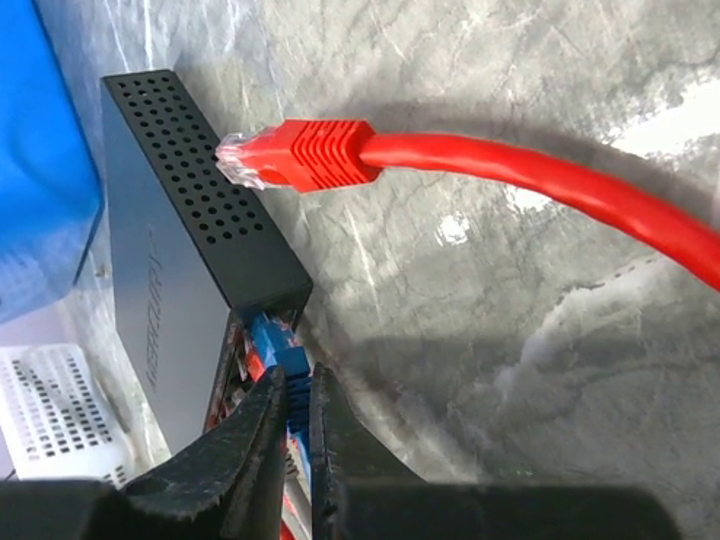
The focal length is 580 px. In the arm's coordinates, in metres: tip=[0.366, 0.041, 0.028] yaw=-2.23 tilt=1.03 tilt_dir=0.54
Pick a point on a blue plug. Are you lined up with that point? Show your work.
Blue plug: pixel (276, 347)
Spot straight below the gripper: (353, 358)
Gap right in the image ≈ -0.005 m
Gap up in the image ≈ 0.009 m
Image right, in the arm's axes = (cos(yaw), sin(yaw)) = (cos(-2.23), sin(-2.23)) = (-0.612, -0.790)
Image up, in the arm's axes = (-sin(yaw), cos(yaw)) = (0.790, -0.612)
Move = gap right × image right + gap up × image up = -0.005 × (-0.612, -0.790) + 0.009 × (0.790, -0.612) = (0.010, -0.002) m
New position = tip + move = (0.366, 0.041) + (0.010, -0.002) = (0.376, 0.039) m
Distance to move = √(0.010² + (-0.002)²) = 0.010 m
Lined up (within 0.02 m)? 0.010 < 0.02, so yes
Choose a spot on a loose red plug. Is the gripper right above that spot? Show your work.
Loose red plug: pixel (287, 156)
Spot straight below the gripper: (353, 358)
Gap right in the image ≈ -0.003 m
Gap up in the image ≈ 0.058 m
Image right, in the arm's axes = (cos(yaw), sin(yaw)) = (cos(-2.23), sin(-2.23)) = (-0.612, -0.790)
Image up, in the arm's axes = (-sin(yaw), cos(yaw)) = (0.790, -0.612)
Move = gap right × image right + gap up × image up = -0.003 × (-0.612, -0.790) + 0.058 × (0.790, -0.612) = (0.048, -0.033) m
New position = tip + move = (0.366, 0.041) + (0.048, -0.033) = (0.414, 0.008) m
Distance to move = √(0.048² + (-0.033)²) = 0.058 m
Lined up (within 0.02 m)? 0.058 ≥ 0.02, so no
